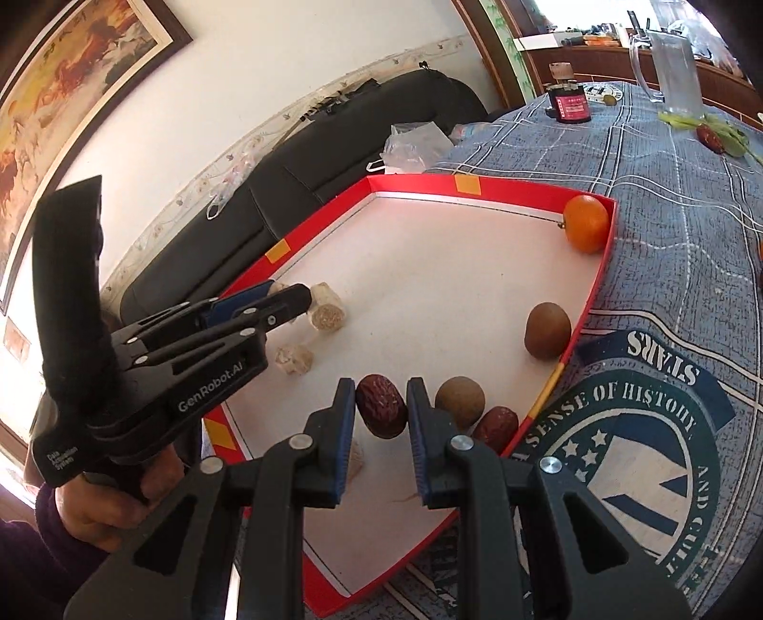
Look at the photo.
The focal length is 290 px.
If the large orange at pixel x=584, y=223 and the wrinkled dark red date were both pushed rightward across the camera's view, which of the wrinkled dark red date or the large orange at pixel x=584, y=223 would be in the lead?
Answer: the large orange
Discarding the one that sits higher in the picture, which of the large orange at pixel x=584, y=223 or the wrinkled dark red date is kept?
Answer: the wrinkled dark red date
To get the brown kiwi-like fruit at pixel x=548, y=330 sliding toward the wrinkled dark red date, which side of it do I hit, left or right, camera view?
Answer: right
